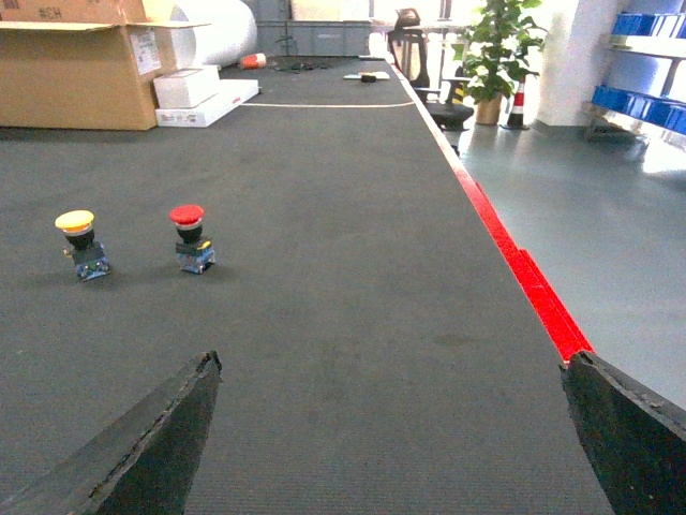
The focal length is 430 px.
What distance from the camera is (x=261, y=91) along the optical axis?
1.683 meters

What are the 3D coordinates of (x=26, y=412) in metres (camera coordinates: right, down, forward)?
(-0.270, 0.121, 0.357)

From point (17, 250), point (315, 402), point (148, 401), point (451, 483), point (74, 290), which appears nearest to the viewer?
point (148, 401)

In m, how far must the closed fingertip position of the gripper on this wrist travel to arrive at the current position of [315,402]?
0.287

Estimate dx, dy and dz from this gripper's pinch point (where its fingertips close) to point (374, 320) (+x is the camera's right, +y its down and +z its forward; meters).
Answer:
(0.017, 0.035, 0.365)

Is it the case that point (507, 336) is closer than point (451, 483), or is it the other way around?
point (451, 483)

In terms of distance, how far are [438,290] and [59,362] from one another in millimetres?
404

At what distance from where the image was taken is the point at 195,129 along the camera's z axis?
1.165 metres

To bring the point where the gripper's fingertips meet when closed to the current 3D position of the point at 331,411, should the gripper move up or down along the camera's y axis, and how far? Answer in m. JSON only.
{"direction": "down", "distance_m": 0.099}

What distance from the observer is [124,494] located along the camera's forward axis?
0.066 metres

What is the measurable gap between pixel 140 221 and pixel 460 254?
1.611ft

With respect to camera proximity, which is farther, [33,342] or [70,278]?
[70,278]

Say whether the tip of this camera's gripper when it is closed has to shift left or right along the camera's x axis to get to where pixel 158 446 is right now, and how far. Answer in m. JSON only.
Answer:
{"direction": "left", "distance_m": 0.042}

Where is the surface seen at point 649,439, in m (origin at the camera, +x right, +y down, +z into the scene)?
(0.053, 0.031, 0.076)

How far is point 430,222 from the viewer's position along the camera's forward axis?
69.2cm

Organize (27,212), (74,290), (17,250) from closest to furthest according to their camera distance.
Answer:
1. (74,290)
2. (17,250)
3. (27,212)

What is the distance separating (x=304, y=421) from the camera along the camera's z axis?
1.158ft

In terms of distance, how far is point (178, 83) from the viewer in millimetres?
1135

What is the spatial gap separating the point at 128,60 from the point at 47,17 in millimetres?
209

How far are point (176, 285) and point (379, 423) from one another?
0.303 metres

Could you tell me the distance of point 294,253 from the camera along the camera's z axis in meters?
0.591

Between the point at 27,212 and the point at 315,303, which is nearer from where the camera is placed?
the point at 315,303

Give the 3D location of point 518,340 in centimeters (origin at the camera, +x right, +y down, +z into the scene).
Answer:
(17.2, 7.6, 44.1)

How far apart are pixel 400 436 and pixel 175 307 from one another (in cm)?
28.6

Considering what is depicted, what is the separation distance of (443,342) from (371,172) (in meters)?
0.536

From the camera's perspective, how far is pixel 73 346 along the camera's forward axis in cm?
42.6

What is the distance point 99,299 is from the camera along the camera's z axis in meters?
0.490
